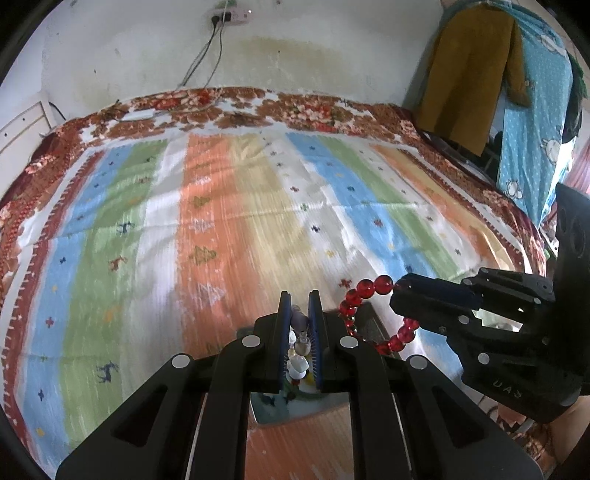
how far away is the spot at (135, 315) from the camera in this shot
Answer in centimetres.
Somewhere near 21 cm.
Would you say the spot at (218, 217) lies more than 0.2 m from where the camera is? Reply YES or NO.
YES
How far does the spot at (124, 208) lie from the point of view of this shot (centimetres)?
Around 33 cm.
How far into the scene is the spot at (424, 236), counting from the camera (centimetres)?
45 cm.
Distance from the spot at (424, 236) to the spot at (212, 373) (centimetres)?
About 50 cm.
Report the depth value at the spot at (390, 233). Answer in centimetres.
Roughly 43 cm from the viewpoint.
